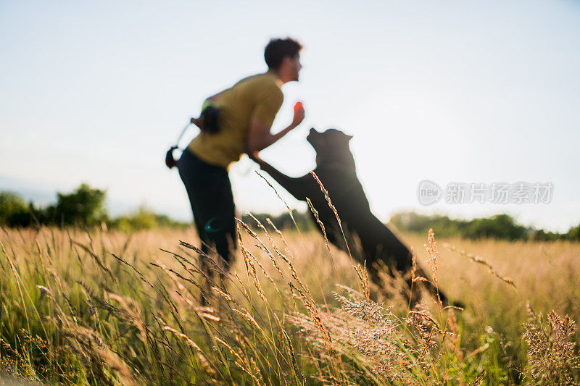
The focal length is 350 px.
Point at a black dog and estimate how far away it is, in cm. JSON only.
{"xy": [346, 205], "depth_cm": 192.6}
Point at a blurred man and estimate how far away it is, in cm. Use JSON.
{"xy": [231, 140], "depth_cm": 212.8}
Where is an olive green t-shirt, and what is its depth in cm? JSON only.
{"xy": [238, 118], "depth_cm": 212.2}
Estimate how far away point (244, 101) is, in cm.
209.2
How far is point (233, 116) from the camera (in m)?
2.115
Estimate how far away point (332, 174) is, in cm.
189.1
